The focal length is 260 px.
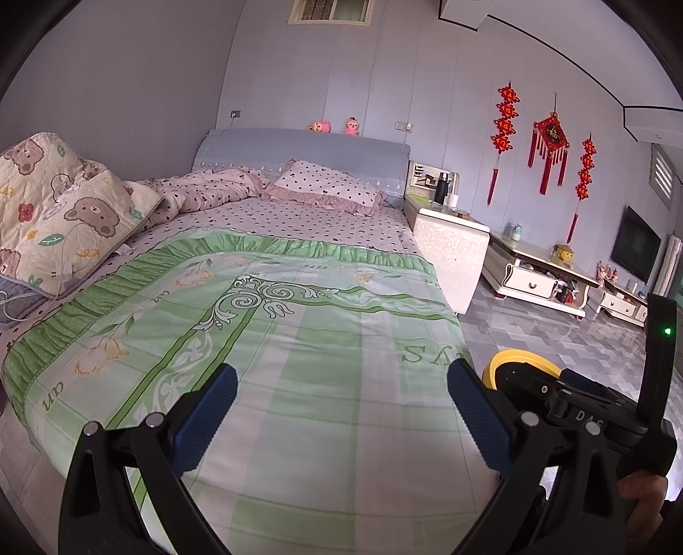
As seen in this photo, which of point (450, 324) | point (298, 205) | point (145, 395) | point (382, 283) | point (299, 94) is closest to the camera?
point (145, 395)

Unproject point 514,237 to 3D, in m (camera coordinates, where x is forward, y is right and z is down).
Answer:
(2.168, 1.727, -0.536)

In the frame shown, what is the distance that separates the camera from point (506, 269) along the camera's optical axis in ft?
6.082

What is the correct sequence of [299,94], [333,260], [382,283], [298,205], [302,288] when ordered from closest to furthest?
[302,288]
[382,283]
[333,260]
[298,205]
[299,94]

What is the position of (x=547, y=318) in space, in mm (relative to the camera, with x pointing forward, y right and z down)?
(1805, 1847, 248)

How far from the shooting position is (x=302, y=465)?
9.95 inches

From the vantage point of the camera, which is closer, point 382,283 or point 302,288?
point 302,288

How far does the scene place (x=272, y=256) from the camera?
2.712ft

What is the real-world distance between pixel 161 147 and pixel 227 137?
70.0 cm

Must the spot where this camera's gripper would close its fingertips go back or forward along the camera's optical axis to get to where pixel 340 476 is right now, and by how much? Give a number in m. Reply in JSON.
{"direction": "forward", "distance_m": 0.116}

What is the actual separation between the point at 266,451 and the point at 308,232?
100.0 centimetres

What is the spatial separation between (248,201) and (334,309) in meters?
1.334

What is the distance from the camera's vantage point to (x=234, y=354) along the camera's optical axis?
1.334ft

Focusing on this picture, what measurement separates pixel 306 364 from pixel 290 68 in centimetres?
280.5

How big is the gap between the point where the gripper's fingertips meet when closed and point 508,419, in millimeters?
86

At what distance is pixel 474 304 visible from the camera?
1799 mm

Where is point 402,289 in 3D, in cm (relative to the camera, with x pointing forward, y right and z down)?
(69.8, 16.6, -0.5)

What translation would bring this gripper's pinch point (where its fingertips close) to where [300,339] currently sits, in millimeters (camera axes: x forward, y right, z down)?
(342, -75, 54)

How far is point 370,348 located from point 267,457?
0.273m

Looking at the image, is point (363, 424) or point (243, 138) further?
point (243, 138)

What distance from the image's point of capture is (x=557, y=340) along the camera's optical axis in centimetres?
149.6

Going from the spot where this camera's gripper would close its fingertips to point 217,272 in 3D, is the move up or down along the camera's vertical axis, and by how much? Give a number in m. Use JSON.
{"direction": "up", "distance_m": 0.085}

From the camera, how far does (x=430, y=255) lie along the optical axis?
4.596ft

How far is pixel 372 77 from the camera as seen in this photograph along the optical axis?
1.867m

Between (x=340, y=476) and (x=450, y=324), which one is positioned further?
(x=450, y=324)

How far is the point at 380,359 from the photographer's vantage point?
0.444 metres

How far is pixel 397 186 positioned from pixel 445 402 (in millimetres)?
1945
